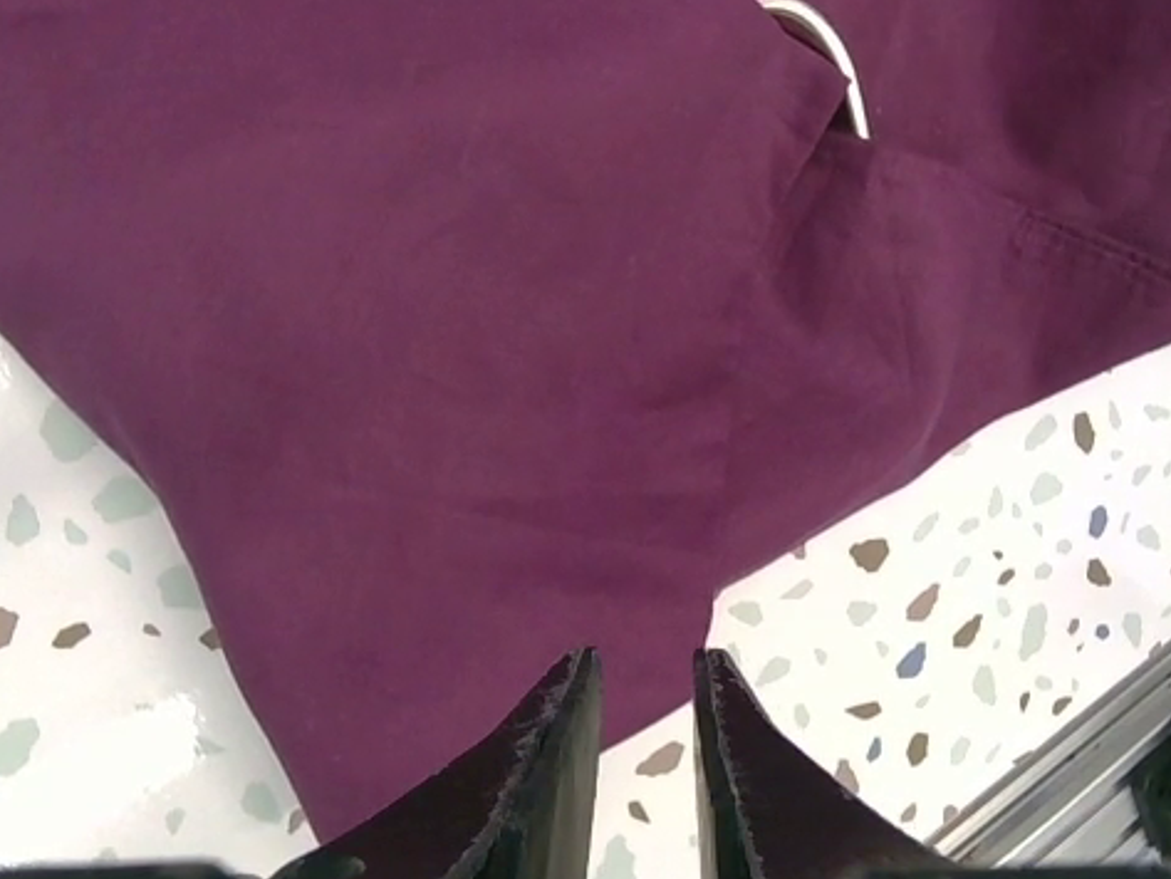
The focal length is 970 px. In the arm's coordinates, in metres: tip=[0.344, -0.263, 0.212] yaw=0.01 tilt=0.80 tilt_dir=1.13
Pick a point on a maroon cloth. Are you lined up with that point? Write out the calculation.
Maroon cloth: at (446, 236)
Going straight down, the gripper lands at: (456, 512)
Offset right in the picture ≈ 0.000 m
Offset up in the picture ≈ 0.080 m
Picture right, in the arm's axes = (cos(yaw), sin(yaw)) = (cos(0.01), sin(0.01)) = (1.000, 0.010)
Picture up, in the arm's axes = (-sin(yaw), cos(yaw)) = (-0.010, 1.000)
Move = offset right × picture right + offset up × picture up = 0.000 × (1.000, 0.010) + 0.080 × (-0.010, 1.000) = (-0.001, 0.080) m
Target = tip + move = (0.344, -0.263) + (-0.001, 0.080) = (0.343, -0.183) m
Distance to move = √((-0.001)² + 0.080²) = 0.080 m
Lined up (within 0.02 m)? 0.080 ≥ 0.02, so no
